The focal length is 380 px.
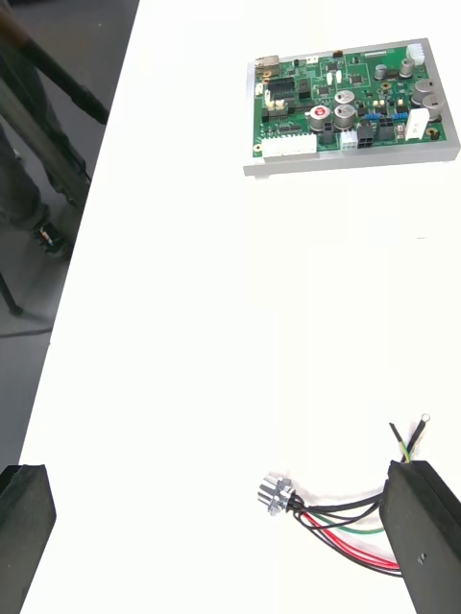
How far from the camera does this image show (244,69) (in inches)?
26.26

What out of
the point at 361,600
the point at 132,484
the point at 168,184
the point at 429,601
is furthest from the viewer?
the point at 168,184

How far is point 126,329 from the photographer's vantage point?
1.604 ft

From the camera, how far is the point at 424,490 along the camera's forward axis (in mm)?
92

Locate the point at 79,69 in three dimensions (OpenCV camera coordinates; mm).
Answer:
(-720, -1152, 1814)

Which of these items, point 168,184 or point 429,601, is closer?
point 429,601

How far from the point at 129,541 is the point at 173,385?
165 mm

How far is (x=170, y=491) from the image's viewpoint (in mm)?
395

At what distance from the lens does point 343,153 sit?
0.35 metres

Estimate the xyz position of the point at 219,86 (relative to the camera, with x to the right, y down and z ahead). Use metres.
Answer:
(-0.014, -0.385, 0.656)

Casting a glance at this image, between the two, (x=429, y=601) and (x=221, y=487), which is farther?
(x=221, y=487)

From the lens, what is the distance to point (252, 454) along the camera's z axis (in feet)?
1.30

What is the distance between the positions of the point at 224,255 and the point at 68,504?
347mm

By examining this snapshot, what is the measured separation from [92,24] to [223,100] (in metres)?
1.88

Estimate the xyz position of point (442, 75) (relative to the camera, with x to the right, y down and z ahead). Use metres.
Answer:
(0.329, -0.354, 0.570)

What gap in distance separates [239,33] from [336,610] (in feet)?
2.91

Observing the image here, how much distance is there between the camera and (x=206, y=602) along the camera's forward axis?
346mm

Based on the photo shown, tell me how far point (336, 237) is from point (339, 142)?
15.4cm

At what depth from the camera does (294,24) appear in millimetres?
701

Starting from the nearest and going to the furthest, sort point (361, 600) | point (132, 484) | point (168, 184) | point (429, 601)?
point (429, 601)
point (361, 600)
point (132, 484)
point (168, 184)

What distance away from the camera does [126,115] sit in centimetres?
66.5

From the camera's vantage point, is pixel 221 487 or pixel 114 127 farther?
pixel 114 127

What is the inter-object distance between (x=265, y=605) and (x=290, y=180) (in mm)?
425
